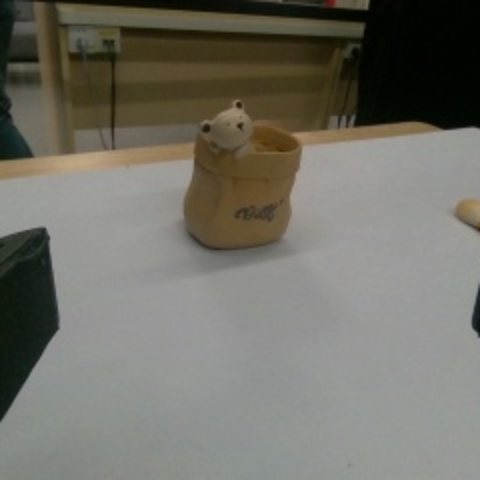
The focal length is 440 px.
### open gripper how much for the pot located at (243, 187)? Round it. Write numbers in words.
seven centimetres

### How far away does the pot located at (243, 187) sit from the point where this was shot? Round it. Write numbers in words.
thirty centimetres

